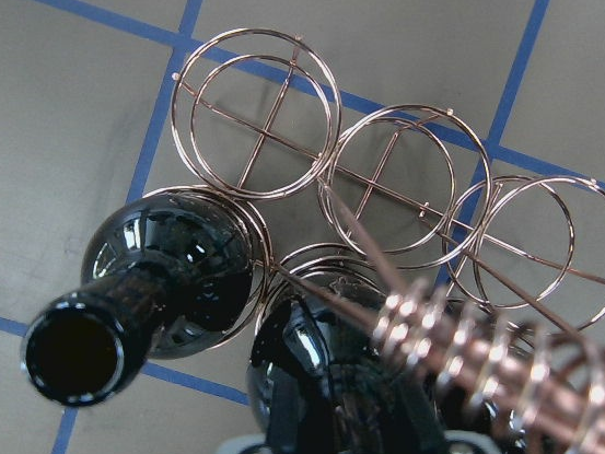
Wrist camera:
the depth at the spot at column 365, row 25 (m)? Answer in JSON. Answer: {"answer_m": 0.359}
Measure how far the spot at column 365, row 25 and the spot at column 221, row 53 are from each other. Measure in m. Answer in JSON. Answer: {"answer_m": 0.105}
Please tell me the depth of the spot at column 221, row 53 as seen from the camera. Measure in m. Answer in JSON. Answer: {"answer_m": 0.360}
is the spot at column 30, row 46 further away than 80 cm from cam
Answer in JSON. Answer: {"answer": false}
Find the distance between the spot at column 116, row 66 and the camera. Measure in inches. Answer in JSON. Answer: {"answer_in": 14.2}
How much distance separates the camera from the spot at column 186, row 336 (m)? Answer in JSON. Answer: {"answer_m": 0.205}
